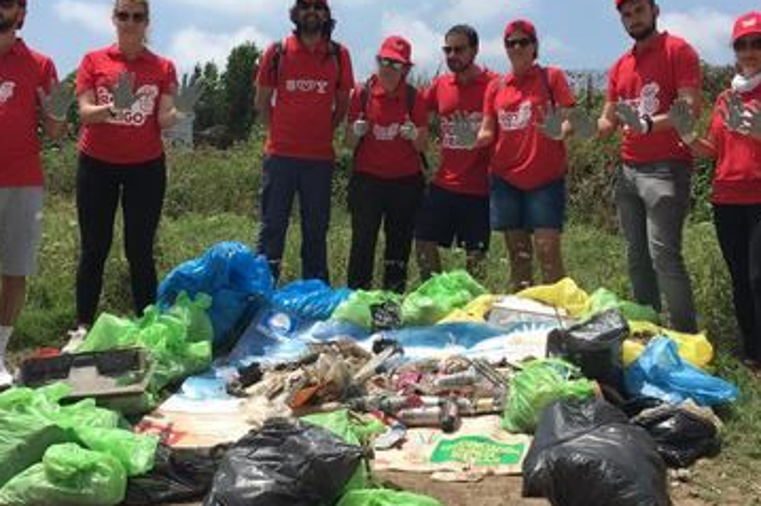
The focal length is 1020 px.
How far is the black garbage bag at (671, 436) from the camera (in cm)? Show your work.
Edges: (634, 423), (719, 423)
Real size ~ 37.9 cm
Apparent size = 719 - 634 = 85 px
Distance from the camera = focal length * real size / apparent size = 1020 * 37.9 / 85 = 454.8 cm
